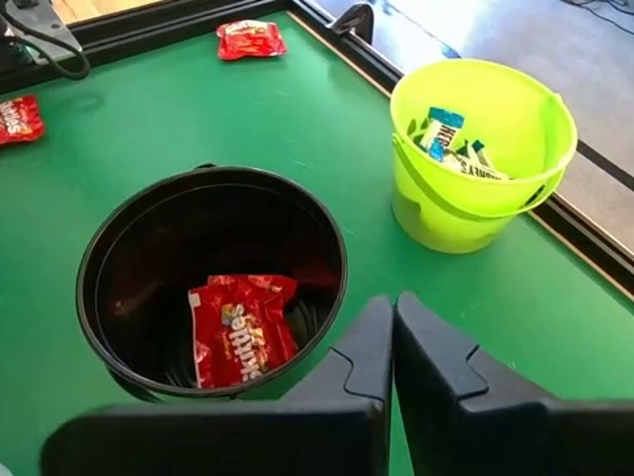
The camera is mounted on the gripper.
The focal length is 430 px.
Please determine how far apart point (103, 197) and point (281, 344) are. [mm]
Around 236 mm.
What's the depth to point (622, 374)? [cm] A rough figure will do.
It's about 32 cm away.
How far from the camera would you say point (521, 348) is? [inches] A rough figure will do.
I'd say 13 in.
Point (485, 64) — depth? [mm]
The depth is 362 mm.
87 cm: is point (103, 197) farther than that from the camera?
no
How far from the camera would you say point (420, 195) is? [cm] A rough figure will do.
Its depth is about 33 cm.
